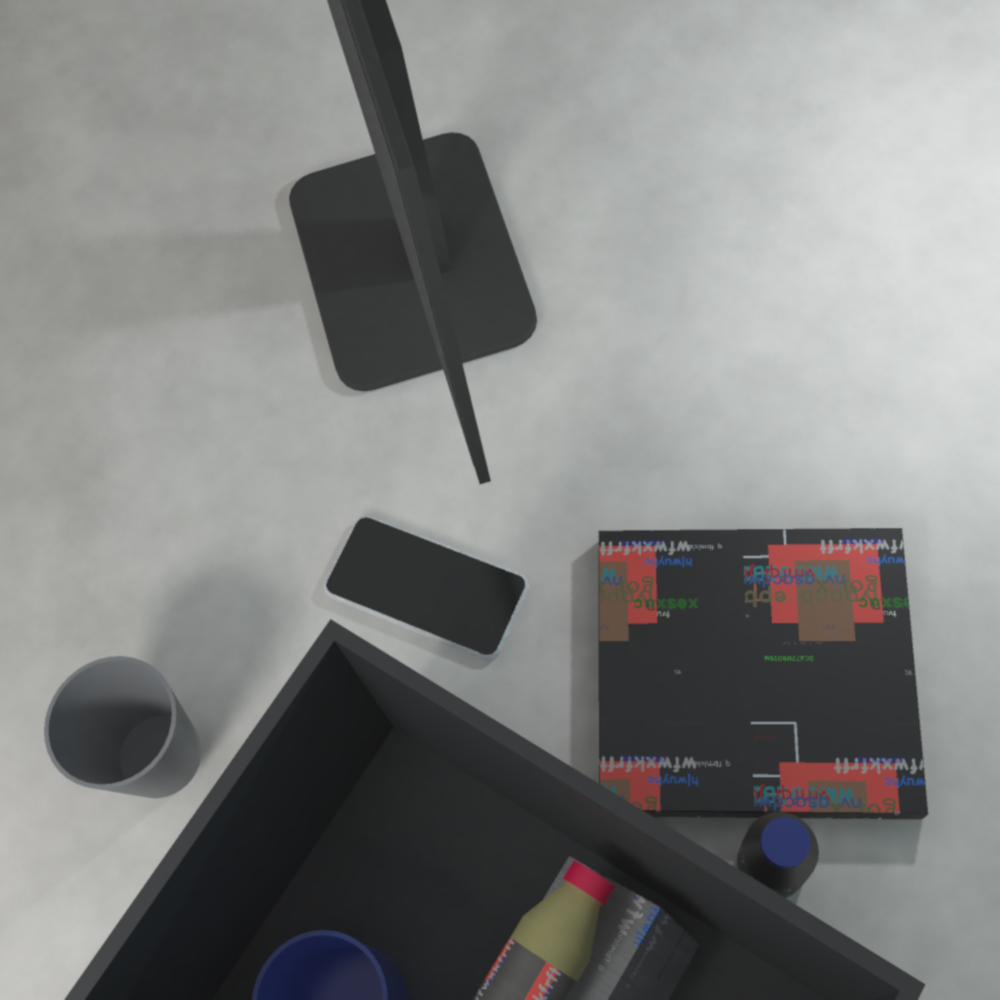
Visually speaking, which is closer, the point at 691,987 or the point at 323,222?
the point at 691,987

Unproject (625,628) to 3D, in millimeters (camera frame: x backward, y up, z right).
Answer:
(-1004, -93, 91)

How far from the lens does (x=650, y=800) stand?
0.955 m

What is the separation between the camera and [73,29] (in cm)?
130.1

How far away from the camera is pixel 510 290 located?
3.731 feet

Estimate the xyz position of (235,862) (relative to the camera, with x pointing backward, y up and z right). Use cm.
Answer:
(-85.2, -22.3, -16.2)

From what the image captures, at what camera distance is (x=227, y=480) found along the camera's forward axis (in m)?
1.105

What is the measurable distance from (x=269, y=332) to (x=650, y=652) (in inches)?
16.55

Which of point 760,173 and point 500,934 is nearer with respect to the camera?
point 500,934

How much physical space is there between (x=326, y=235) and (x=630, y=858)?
586 mm

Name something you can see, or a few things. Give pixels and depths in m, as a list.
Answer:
- box (759,674): 0.982 m
- monitor (372,249): 1.165 m

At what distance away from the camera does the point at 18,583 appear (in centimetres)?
108.7

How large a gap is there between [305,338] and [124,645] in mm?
289

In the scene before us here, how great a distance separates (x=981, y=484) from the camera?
1046 mm

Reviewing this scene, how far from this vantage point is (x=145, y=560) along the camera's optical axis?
108.5 cm

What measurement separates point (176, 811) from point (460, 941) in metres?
0.228

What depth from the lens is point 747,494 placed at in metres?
1.060

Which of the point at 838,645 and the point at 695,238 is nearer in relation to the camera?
the point at 838,645
